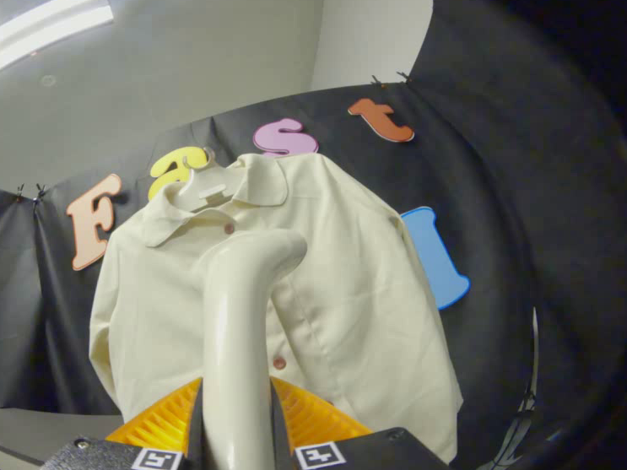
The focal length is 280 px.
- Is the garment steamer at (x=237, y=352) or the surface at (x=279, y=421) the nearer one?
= surface at (x=279, y=421)
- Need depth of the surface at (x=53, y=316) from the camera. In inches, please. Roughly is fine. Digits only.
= 21
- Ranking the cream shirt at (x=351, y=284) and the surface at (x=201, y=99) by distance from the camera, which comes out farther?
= surface at (x=201, y=99)
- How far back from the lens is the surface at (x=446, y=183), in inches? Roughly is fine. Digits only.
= 32
